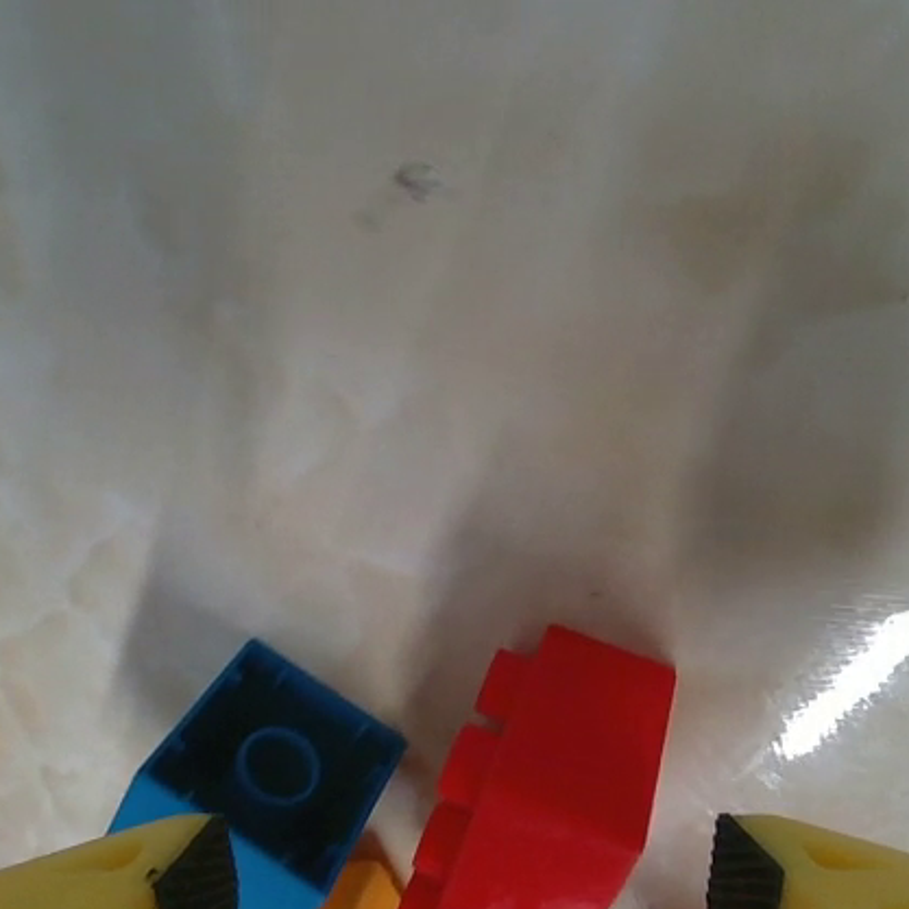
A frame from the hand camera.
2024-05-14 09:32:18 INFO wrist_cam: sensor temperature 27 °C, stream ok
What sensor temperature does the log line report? The log line reports a sensor temperature of 27 °C.
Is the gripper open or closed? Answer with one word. Open
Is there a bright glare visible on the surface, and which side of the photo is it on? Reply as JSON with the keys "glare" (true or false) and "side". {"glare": true, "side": "right"}
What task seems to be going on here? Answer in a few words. Picking up toy building blocks
